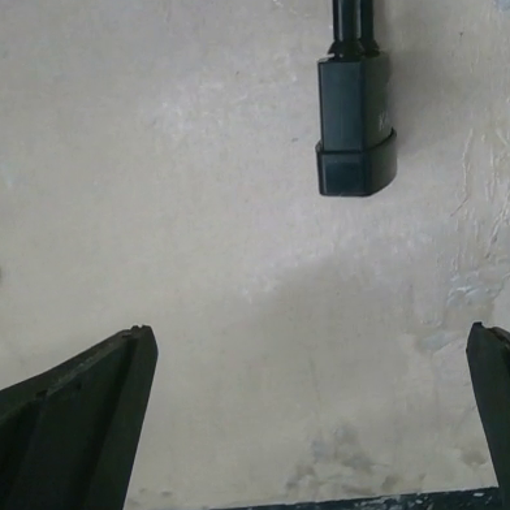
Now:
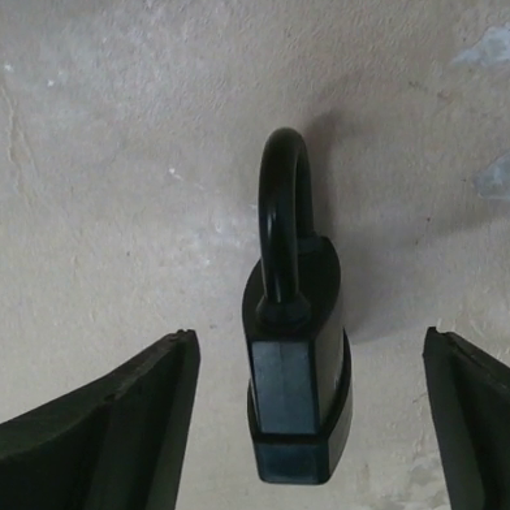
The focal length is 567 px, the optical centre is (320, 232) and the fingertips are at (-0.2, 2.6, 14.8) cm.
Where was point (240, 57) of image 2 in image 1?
out of view
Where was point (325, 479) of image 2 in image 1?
[371, 192]
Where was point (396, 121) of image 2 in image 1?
out of view
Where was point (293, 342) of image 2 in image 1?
[350, 62]
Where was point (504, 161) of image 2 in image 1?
out of view
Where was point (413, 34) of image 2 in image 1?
out of view
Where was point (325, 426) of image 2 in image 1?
[370, 145]
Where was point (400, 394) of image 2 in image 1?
[438, 208]
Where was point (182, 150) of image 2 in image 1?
out of view
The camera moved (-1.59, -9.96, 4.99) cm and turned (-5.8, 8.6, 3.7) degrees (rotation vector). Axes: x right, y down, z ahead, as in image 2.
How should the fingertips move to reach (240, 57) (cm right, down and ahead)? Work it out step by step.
In image 1: out of view, so can't triangulate
Depth: about 15.0 cm
Right of the camera = (x - centre x) * depth / focal length = (240 - 320) * 15.0 / 567 = -2.1 cm
Down from the camera = (y - centre y) * depth / focal length = (57 - 232) * 15.0 / 567 = -4.6 cm
Offset = (right, down, depth) - fingertips = (-2.1, -4.6, 15.0) - (-0.2, 2.6, 14.8) = (-1.9, -7.2, 0.2) cm
Is that point where the fingertips would close? no
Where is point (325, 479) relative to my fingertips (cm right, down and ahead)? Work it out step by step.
In image 1: (371, 192)
Lens distortion: small
Without the rotation = (371, 192) rotated by (5.8, -8.6, -3.7) degrees = (281, 133)
Parallax in y = 133 - 479 = -346 px
Pixels from centre = 133 - 232 = -99 px
Depth = (focal length * move down - pixels from centre * move ahead) / parallax = (567 * (-9.96) - (-99) * 4.99) / (-346) = (-5647.32 - (-494.01)) / (-346) = -5153.31 / (-346) = 14.9 cm
Right of the camera = (x - centre x) * depth / focal length = (325 - 320) * 14.9 / 567 = 0.1 cm
Down from the camera = (y - centre y) * depth / focal length = (479 - 232) * 14.9 / 567 = 6.5 cm
Offset = (right, down, depth) - fingertips = (0.1, 6.5, 14.9) - (-0.2, 2.6, 14.8) = (0.3, 3.9, 0.1) cm
Is that point where the fingertips would close? no
